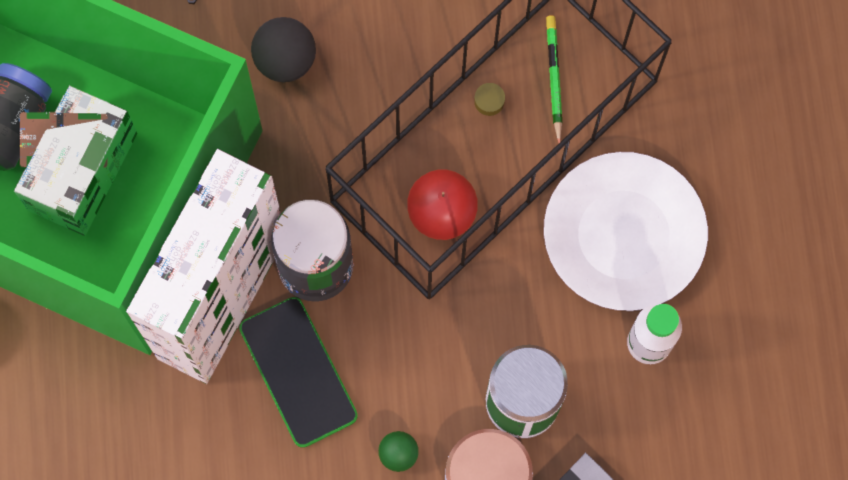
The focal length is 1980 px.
From where the picture was taken, the bottle at (654, 333) is about 6.2 feet away.
The distance from the bottle at (654, 333) to the surface at (303, 435) is 1.2 feet.
From where the picture was taken, the surface at (511, 191) is about 6.2 feet away.
